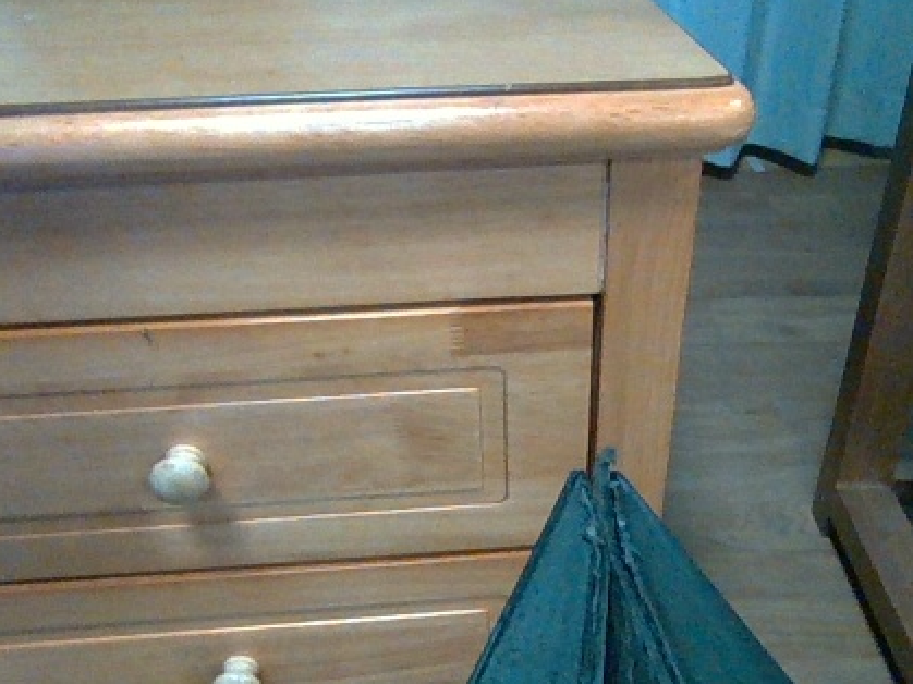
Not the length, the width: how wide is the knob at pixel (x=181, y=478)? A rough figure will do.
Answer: 1 inch.
